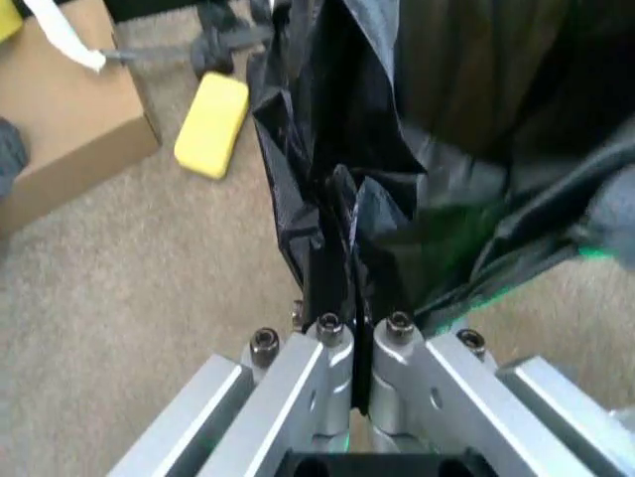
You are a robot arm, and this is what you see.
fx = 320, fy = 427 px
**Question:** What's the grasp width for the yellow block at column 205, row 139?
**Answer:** 77 mm

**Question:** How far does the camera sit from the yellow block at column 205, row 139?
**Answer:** 478 mm

